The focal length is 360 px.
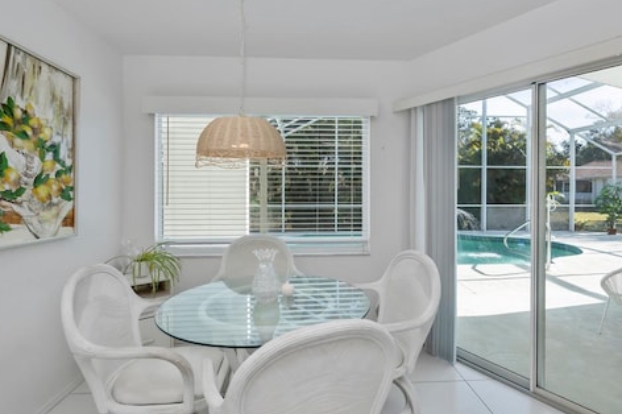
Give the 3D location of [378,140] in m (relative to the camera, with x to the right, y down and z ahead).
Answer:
(0.63, -0.62, 3.25)

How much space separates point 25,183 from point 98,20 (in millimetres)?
1267

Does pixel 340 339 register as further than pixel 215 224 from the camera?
No

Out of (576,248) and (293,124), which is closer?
(576,248)

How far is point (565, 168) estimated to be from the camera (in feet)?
7.43

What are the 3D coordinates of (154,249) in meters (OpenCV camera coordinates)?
(-1.32, 0.36, 3.06)

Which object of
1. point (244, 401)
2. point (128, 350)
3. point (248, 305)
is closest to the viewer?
point (244, 401)

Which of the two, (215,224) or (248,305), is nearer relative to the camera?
(248,305)

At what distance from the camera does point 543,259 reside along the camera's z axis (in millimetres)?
2407

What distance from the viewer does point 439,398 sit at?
7.78ft

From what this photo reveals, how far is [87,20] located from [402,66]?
8.22ft

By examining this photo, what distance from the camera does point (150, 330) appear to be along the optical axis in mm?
2770

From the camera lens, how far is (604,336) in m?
2.15

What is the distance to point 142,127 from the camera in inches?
124

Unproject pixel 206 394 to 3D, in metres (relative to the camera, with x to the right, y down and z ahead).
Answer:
(-0.35, 0.62, 1.20)

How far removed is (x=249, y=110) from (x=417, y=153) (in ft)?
4.93

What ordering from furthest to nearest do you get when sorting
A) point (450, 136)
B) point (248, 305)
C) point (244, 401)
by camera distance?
point (450, 136)
point (248, 305)
point (244, 401)

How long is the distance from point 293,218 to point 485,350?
191 cm

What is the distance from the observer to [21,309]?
2.04 metres

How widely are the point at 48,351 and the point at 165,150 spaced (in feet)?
5.62

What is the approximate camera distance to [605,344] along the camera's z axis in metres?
2.15

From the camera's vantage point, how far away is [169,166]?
3.22 metres

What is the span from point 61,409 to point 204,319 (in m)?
1.37
